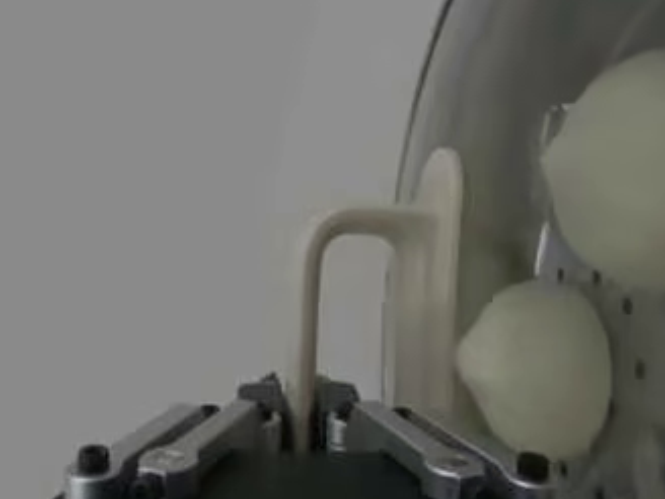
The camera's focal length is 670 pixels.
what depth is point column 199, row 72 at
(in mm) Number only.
500
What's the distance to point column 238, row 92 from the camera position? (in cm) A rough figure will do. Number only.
50
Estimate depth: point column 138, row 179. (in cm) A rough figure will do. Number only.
49
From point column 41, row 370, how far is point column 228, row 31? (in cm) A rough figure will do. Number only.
29
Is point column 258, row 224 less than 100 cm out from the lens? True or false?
True
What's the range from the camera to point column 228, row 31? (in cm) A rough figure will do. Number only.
50
